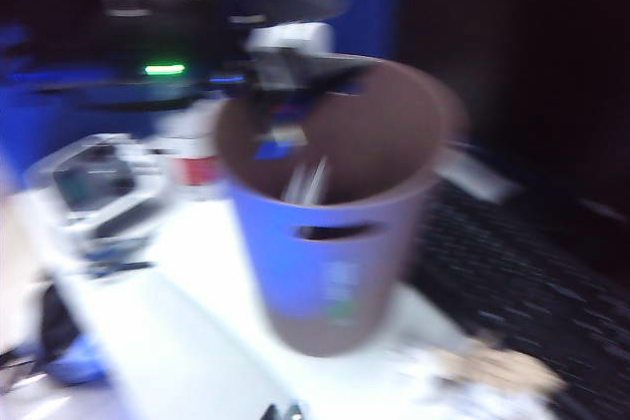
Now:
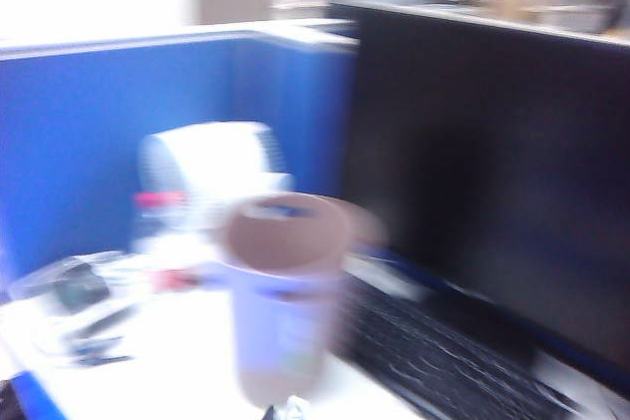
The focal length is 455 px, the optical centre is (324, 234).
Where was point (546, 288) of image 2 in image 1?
out of view
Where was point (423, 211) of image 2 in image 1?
[532, 87]
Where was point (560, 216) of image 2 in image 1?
out of view
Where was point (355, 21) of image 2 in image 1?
out of view
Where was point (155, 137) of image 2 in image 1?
out of view
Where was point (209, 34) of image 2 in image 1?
out of view
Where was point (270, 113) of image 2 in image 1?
out of view
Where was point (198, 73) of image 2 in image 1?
out of view
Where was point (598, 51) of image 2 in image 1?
out of view
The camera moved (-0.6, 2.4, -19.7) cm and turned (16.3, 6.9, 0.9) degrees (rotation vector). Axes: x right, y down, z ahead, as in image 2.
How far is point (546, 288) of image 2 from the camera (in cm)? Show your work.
Match in image 1: out of view, so can't triangulate
Depth ≈ 58.7 cm
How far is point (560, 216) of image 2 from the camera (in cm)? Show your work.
Match in image 1: out of view, so can't triangulate
Depth ≈ 53.9 cm
